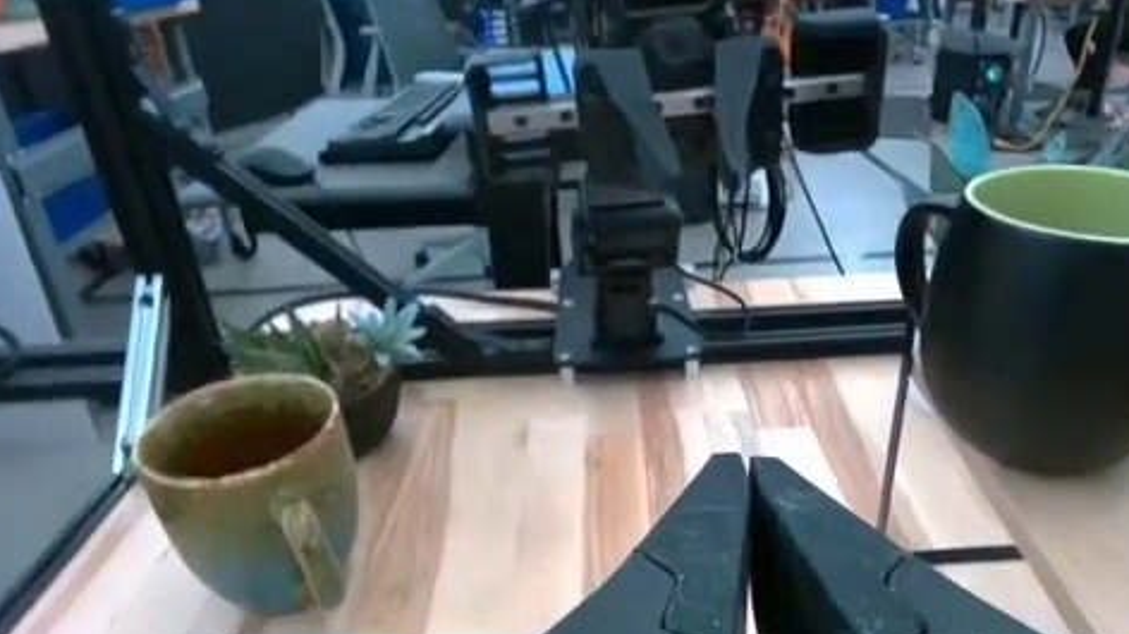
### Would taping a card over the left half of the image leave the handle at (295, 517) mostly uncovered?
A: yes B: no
B: no

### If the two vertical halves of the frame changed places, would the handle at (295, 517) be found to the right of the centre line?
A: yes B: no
A: yes

